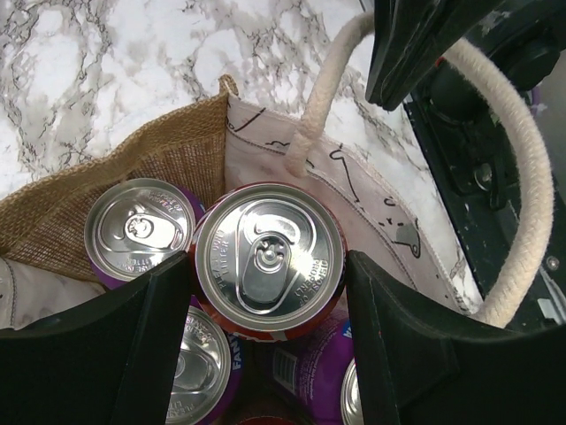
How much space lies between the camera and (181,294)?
0.126 m

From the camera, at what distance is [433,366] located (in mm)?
61

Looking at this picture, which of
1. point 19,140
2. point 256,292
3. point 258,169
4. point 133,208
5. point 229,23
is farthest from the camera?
point 229,23

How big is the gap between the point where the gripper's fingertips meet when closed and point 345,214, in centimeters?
6.1

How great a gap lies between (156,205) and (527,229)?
163 mm

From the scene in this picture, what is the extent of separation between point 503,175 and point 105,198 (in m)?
0.343

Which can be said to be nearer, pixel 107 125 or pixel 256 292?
pixel 256 292

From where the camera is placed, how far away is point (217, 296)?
12.3 cm

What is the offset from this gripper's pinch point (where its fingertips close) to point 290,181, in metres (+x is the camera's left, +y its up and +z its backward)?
(-0.009, 0.038, -0.041)

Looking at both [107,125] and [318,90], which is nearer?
[318,90]

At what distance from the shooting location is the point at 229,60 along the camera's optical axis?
1.153ft

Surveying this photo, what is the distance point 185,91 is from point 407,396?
12.97 inches

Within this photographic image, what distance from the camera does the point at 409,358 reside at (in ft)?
0.238

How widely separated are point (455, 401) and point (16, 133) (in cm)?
37.4

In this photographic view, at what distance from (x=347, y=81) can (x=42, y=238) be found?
0.308 meters

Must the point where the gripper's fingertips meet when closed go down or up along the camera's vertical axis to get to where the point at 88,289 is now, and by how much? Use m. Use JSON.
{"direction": "down", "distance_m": 0.027}

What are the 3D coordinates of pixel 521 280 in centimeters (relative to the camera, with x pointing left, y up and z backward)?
(-8.3, -2.2, -12.2)

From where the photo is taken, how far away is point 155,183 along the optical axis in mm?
179

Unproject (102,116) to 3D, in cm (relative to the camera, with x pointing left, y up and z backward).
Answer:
(16.9, 9.2, -31.5)

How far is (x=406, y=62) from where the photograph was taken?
13.6 cm

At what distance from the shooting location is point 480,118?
34.1 centimetres

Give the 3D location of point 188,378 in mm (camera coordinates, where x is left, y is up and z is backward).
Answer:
(44, -72, -154)

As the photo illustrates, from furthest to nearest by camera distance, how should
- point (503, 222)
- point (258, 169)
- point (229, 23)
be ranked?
point (229, 23) → point (503, 222) → point (258, 169)

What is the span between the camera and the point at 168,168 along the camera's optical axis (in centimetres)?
18.3

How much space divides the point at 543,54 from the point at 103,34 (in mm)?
383

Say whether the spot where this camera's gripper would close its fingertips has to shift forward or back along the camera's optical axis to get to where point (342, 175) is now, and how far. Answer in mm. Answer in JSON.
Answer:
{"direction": "forward", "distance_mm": 24}
